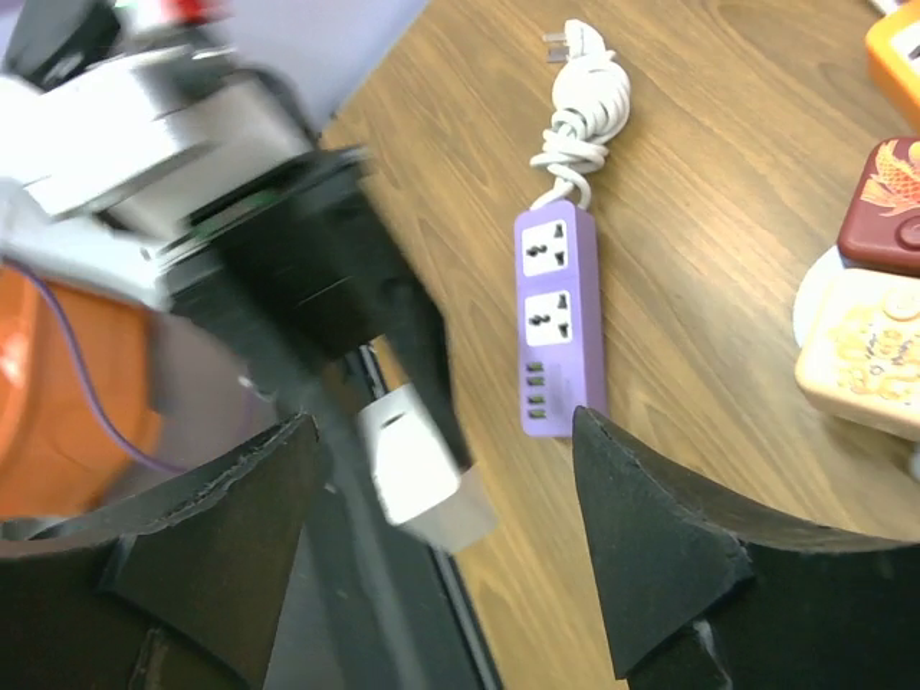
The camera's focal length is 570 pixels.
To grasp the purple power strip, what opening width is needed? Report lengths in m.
~0.055 m.

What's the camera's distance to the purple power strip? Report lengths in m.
~0.376 m.

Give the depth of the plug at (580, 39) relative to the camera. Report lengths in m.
~0.424 m.

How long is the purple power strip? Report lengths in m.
~0.157 m.

